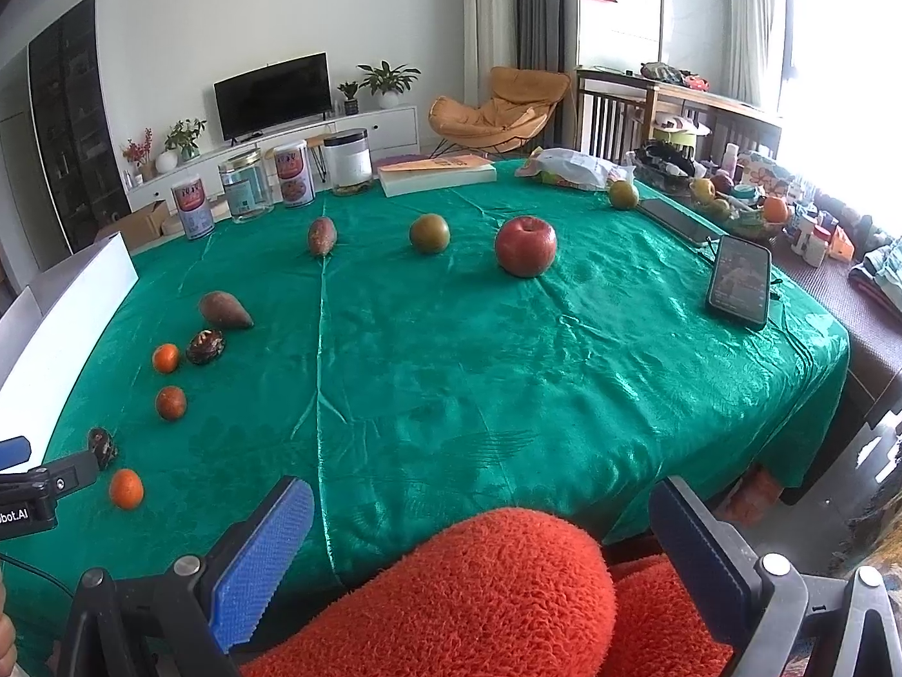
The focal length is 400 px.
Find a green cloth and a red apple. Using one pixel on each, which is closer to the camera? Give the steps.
Green cloth: at (431, 390), depth ≈ 31.4 cm
Red apple: at (524, 245), depth ≈ 40.4 cm
Depths: 31.4 < 40.4
Answer: green cloth
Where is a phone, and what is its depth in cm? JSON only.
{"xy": [739, 286], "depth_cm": 39.2}
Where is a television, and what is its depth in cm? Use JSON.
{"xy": [287, 91], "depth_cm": 216.6}
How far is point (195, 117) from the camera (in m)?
1.983
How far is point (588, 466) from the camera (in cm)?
26.2
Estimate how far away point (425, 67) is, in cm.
241.1
